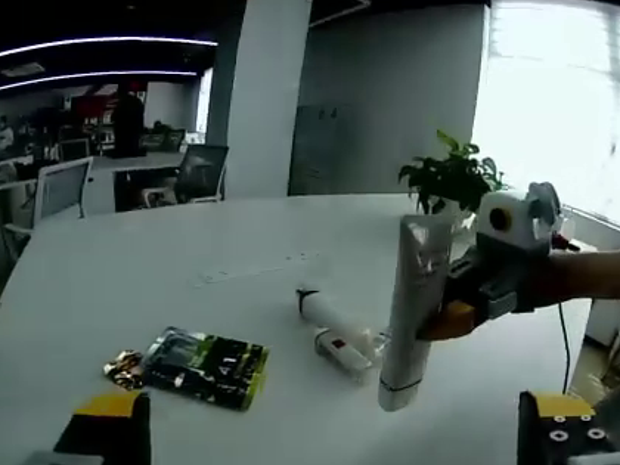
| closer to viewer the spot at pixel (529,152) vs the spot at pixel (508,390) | the spot at pixel (508,390) |
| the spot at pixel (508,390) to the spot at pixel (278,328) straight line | 35.3 cm |
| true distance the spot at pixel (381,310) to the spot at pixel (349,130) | 323.2 cm |
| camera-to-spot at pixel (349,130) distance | 345.5 cm |
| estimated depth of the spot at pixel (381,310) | 52.1 cm |
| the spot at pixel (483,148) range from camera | 228.4 cm |
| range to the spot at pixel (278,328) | 45.1 cm |
